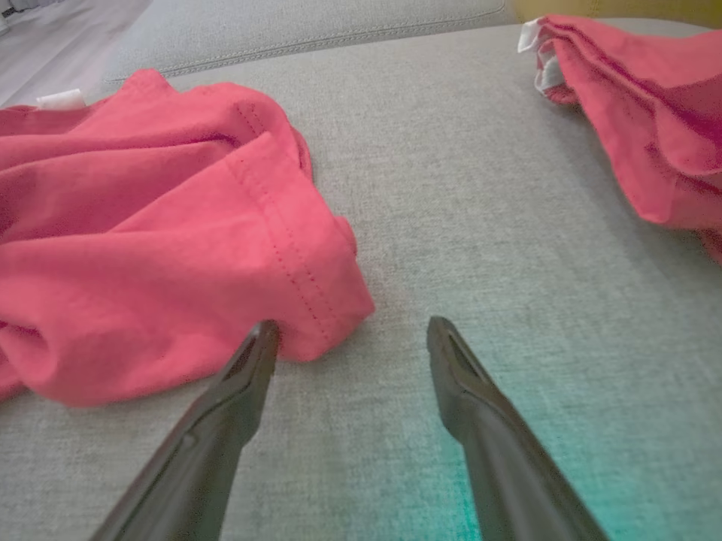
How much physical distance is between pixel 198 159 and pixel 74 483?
0.398 feet

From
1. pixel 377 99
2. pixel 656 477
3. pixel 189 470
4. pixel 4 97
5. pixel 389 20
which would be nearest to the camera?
pixel 189 470

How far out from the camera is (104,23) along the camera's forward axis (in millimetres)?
2035

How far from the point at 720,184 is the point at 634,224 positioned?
38 millimetres

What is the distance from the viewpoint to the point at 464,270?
0.13 m

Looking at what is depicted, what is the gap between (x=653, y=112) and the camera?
11.9cm

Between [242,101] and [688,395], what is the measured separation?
0.617 ft

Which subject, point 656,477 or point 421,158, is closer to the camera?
point 656,477

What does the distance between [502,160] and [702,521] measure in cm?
13.6

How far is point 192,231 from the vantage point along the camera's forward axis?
108 mm

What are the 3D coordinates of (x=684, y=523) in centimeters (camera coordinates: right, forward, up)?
(7.5, 8.0, -5.8)

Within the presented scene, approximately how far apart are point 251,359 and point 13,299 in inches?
3.06

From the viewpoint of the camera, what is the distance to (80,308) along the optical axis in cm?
10.3

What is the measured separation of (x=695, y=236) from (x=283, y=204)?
0.14m

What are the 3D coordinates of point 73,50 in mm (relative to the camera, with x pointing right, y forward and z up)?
(-1382, 1760, 1061)

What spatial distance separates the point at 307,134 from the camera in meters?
0.19

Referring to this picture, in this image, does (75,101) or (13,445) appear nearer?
(13,445)

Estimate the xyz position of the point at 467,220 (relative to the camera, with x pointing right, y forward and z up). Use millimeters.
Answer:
(40, 142, 18)

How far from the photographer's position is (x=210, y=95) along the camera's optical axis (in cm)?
17.5

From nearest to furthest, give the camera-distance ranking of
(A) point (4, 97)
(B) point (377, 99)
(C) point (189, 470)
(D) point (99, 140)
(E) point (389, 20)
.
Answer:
1. (C) point (189, 470)
2. (D) point (99, 140)
3. (B) point (377, 99)
4. (E) point (389, 20)
5. (A) point (4, 97)

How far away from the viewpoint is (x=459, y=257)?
13.1cm

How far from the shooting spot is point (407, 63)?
0.25m

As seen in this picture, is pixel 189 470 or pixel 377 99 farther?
pixel 377 99
